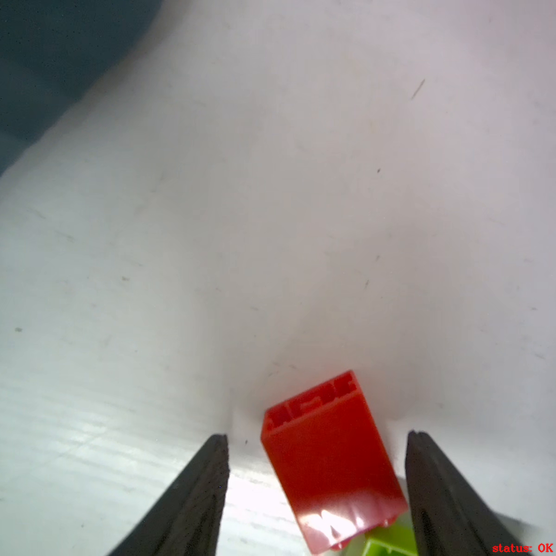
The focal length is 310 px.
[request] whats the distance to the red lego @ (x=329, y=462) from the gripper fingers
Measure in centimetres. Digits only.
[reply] 0.4
